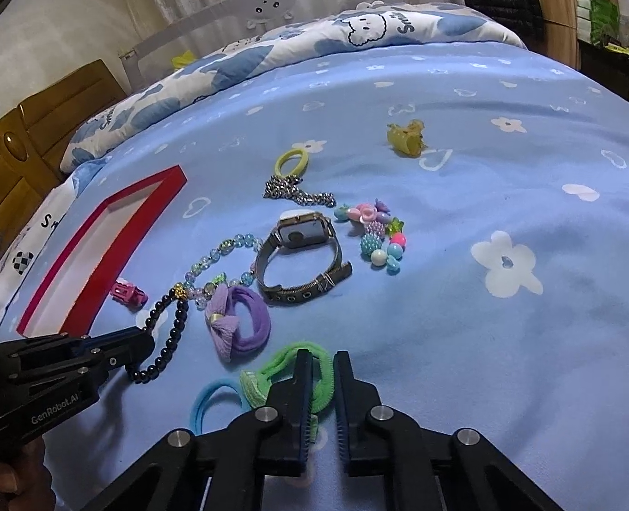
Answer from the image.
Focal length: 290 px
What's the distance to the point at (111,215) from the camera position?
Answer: 40.4cm
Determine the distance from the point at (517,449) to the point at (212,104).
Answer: 89.6cm
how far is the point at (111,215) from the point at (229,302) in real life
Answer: 39.9cm
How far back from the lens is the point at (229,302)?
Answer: 16.6cm
